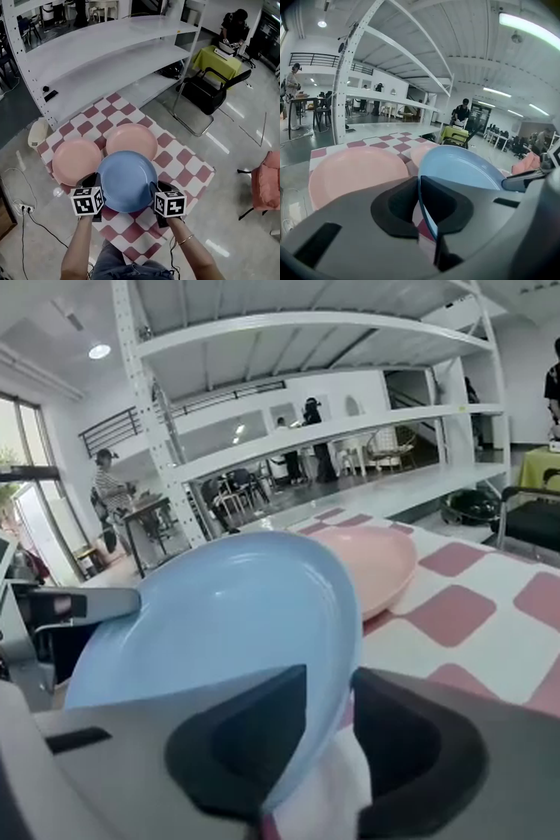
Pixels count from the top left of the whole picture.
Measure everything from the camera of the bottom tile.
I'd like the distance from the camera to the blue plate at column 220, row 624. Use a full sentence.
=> The blue plate at column 220, row 624 sits 7.2 inches from the camera.
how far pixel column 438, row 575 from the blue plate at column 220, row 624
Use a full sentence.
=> The straight-line distance between pixel column 438, row 575 and the blue plate at column 220, row 624 is 9.9 inches.
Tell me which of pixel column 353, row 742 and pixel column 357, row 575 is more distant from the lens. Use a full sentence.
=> Of pixel column 353, row 742 and pixel column 357, row 575, the more distant from the viewpoint is pixel column 357, row 575.
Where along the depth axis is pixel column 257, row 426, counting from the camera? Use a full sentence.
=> The range from the camera to pixel column 257, row 426 is 226.9 inches.
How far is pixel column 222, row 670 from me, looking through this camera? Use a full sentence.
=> By my estimate, pixel column 222, row 670 is 6.3 inches from the camera.
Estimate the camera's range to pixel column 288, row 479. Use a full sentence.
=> Pixel column 288, row 479 sits 220.6 inches from the camera.
